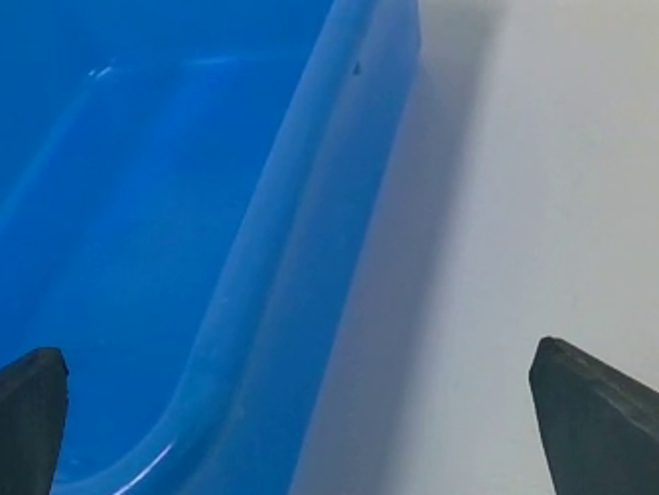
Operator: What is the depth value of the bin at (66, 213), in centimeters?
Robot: About 44.6 cm.
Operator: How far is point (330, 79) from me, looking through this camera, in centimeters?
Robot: About 28.0 cm.
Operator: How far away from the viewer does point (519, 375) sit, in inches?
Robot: About 12.0 in.
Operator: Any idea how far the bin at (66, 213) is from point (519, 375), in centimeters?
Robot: About 27.6 cm.
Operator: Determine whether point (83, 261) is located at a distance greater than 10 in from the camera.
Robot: Yes.
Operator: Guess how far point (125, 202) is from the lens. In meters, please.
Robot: About 0.438 m.
